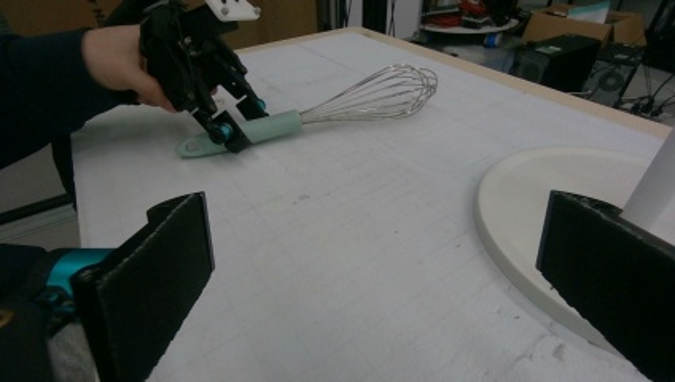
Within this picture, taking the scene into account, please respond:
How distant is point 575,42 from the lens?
156.4cm

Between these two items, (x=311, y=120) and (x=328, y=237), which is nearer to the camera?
(x=328, y=237)

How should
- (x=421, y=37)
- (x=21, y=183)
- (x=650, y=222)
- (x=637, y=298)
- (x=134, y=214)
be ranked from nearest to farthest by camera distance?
(x=637, y=298) → (x=650, y=222) → (x=134, y=214) → (x=21, y=183) → (x=421, y=37)

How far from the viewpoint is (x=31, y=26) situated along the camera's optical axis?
1.534 m

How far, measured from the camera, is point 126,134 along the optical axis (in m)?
0.391

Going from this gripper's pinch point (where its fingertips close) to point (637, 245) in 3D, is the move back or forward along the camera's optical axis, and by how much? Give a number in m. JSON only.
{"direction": "back", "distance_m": 0.048}

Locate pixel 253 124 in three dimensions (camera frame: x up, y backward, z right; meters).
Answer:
(0.066, -0.347, -0.083)

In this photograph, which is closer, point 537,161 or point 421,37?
point 537,161

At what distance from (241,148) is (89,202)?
13.6 centimetres

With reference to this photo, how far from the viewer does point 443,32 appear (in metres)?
2.707

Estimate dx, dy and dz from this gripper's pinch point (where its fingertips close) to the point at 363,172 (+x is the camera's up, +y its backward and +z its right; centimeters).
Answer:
(2.3, -20.4, 1.5)

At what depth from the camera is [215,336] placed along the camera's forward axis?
0.196 m

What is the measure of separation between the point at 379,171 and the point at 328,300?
0.469 ft

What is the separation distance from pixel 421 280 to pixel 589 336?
0.304ft

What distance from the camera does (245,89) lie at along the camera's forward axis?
356 millimetres

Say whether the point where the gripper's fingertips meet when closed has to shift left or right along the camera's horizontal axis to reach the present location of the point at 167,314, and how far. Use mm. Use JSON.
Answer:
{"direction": "left", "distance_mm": 42}

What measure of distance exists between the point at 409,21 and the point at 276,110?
2.495m

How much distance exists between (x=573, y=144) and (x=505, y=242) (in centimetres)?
18.8

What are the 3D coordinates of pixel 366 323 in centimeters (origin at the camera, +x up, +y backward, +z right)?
(-7.7, -19.9, 1.7)

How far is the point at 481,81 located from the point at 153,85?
1.334 ft

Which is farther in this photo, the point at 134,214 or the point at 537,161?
the point at 537,161

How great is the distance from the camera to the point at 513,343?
0.187m

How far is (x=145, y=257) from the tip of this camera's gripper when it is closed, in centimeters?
6.7

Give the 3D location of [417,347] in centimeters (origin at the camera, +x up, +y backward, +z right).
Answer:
(-8.5, -18.7, 4.4)

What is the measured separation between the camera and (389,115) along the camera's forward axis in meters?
0.406

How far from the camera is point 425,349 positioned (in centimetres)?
18.6

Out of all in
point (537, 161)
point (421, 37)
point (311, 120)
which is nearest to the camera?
point (537, 161)
